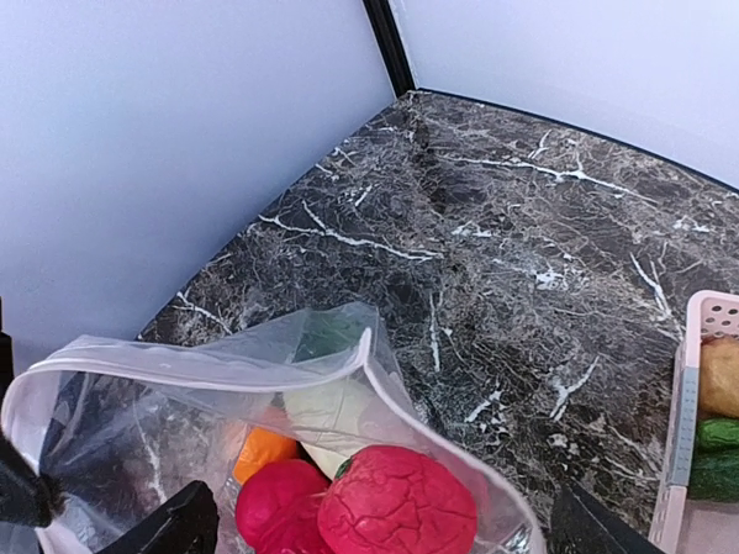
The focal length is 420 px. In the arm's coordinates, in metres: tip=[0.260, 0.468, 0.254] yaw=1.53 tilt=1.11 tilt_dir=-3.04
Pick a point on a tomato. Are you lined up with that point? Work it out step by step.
Tomato: pixel (397, 511)
Spot straight below the gripper: (440, 535)
Error right in the picture ≈ -0.016 m
Error up in the picture ≈ 0.010 m
Picture right, in the arm's axes = (cos(yaw), sin(yaw)) = (cos(1.53), sin(1.53)) = (0.041, 0.999)
Picture up, in the arm's axes = (-sin(yaw), cos(yaw)) = (-0.999, 0.041)
Move = error right × picture right + error up × picture up = -0.016 × (0.041, 0.999) + 0.010 × (-0.999, 0.041) = (-0.011, -0.016) m
New position = tip + move = (0.260, 0.468) + (-0.011, -0.016) = (0.249, 0.452) m
Distance to move = √((-0.011)² + (-0.016)²) = 0.019 m
Lined up (within 0.02 m)? 0.019 < 0.02, so yes
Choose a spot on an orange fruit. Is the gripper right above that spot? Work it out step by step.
Orange fruit: pixel (262, 450)
Spot straight below the gripper: (440, 535)
Error right in the picture ≈ -0.145 m
Error up in the picture ≈ 0.069 m
Picture right, in the arm's axes = (cos(yaw), sin(yaw)) = (cos(1.53), sin(1.53)) = (0.041, 0.999)
Picture up, in the arm's axes = (-sin(yaw), cos(yaw)) = (-0.999, 0.041)
Move = error right × picture right + error up × picture up = -0.145 × (0.041, 0.999) + 0.069 × (-0.999, 0.041) = (-0.075, -0.142) m
New position = tip + move = (0.260, 0.468) + (-0.075, -0.142) = (0.185, 0.326) m
Distance to move = √((-0.075)² + (-0.142)²) = 0.161 m
Lined up (within 0.02 m)? 0.161 ≥ 0.02, so no
